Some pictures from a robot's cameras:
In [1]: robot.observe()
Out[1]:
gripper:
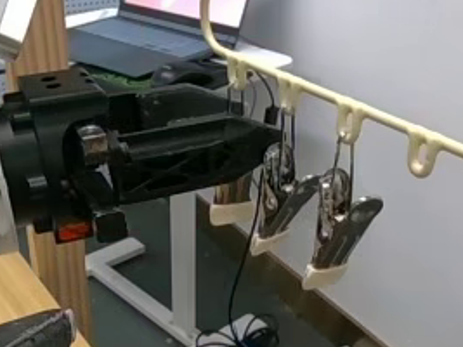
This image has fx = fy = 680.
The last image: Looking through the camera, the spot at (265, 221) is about 28 centimeters away.
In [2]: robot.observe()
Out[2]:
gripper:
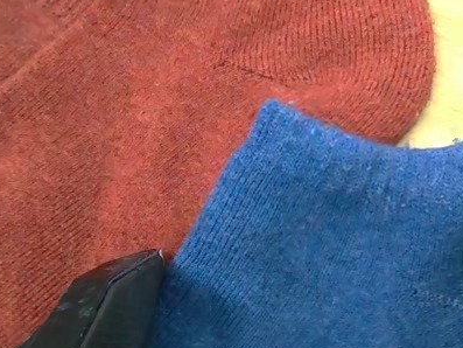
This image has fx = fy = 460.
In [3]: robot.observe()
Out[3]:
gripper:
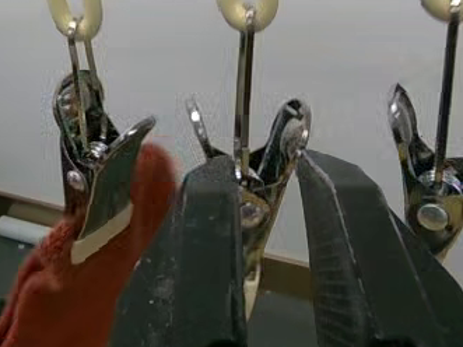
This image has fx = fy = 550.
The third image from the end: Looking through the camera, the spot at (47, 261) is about 58 centimeters away.
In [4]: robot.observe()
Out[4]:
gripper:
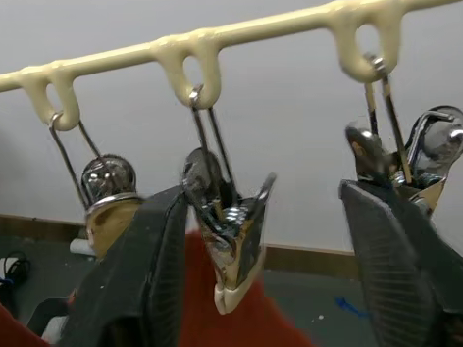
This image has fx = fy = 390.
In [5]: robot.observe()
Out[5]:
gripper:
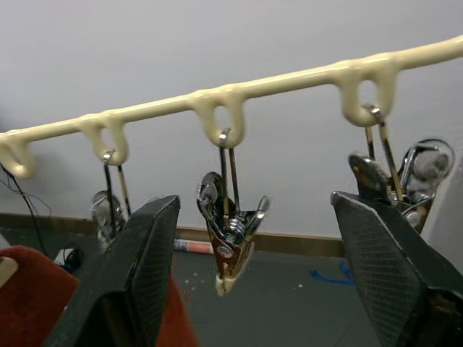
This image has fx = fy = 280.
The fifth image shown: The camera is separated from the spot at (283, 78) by 11 centimeters.
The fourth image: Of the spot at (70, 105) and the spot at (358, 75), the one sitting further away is the spot at (70, 105).
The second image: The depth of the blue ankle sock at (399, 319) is 9 centimeters.
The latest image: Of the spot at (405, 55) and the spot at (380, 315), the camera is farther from the spot at (405, 55).
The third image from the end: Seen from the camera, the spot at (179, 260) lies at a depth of 7 centimeters.
